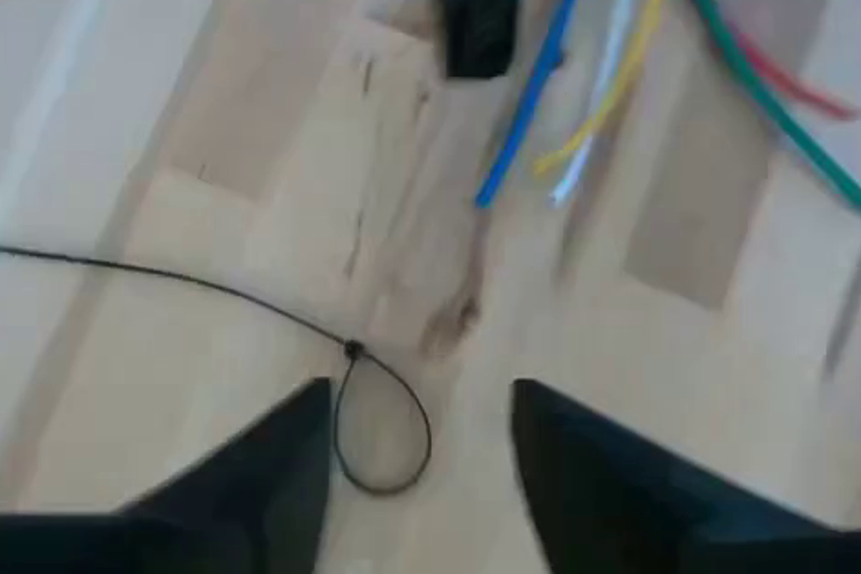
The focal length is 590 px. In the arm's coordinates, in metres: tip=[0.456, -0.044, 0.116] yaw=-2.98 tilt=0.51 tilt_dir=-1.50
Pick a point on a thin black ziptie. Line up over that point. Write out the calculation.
Thin black ziptie: at (377, 423)
Going straight down, the gripper lands at: (376, 409)
Gap right in the image ≈ 0.000 m
Gap up in the image ≈ -0.005 m
Image right, in the arm's axes = (cos(yaw), sin(yaw)) = (cos(-2.98), sin(-2.98)) = (-0.987, -0.161)
Image up, in the arm's axes = (-sin(yaw), cos(yaw)) = (0.161, -0.987)
Move = gap right × image right + gap up × image up = 0.000 × (-0.987, -0.161) + (-0.005) × (0.161, -0.987) = (-0.001, 0.005) m
New position = tip + move = (0.456, -0.044) + (-0.001, 0.005) = (0.455, -0.039) m
Distance to move = √((-0.001)² + 0.005²) = 0.005 m
Lined up before the move (within 0.02 m)? 0.005 < 0.02, so yes
